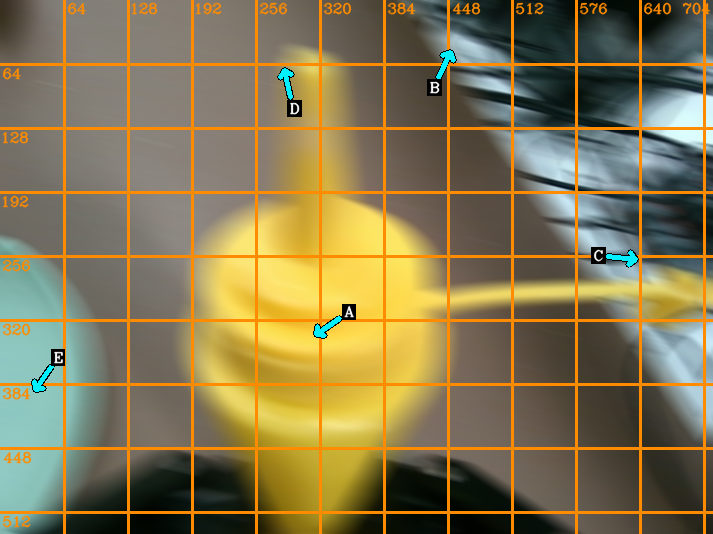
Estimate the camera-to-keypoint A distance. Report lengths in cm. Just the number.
7.3
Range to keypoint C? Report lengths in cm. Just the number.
39.6
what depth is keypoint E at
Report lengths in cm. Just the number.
22.1
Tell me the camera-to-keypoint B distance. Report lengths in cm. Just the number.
41.3
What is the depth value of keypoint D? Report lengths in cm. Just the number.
34.2
